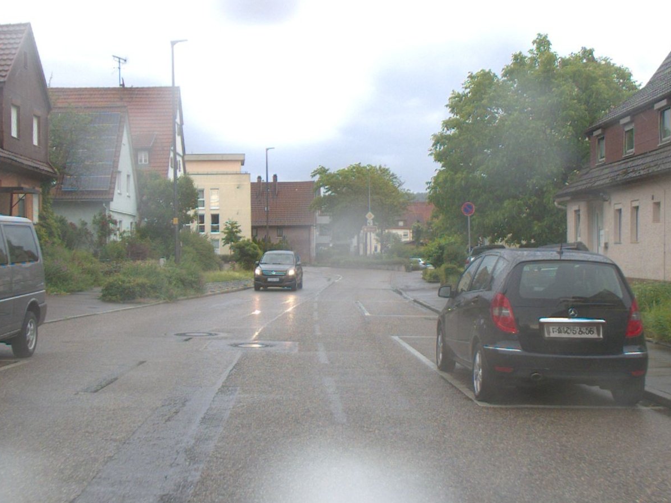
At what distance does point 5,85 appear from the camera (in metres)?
28.7

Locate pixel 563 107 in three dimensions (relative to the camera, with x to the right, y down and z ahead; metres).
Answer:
(8.61, -5.18, 34.80)

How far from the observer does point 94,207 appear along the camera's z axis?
4427 centimetres

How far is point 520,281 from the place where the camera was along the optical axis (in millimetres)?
9480

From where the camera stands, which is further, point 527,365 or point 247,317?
point 247,317

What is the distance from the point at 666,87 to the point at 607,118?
15.0 ft

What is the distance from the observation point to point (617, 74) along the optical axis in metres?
35.5

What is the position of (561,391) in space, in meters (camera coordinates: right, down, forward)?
(2.47, 1.46, 10.04)

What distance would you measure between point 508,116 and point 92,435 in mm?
29635

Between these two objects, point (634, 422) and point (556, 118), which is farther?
point (556, 118)

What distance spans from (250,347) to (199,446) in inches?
282

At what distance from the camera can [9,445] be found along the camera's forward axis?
697cm

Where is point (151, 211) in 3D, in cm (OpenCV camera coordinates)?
(-1050, -217, 5155)

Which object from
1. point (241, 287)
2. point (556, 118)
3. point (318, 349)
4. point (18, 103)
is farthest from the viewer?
point (241, 287)

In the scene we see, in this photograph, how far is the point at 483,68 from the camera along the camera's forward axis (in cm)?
3697

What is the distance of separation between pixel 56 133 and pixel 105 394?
28.4 m

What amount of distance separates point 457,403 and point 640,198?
17.0 m

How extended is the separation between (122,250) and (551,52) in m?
21.4

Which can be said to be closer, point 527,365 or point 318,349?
point 527,365

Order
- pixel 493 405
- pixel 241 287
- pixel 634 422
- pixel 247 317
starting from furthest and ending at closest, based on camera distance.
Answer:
pixel 241 287, pixel 247 317, pixel 493 405, pixel 634 422

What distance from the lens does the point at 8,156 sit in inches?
1103

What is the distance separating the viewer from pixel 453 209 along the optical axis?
3714 centimetres

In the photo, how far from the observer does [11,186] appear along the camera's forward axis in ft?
97.0
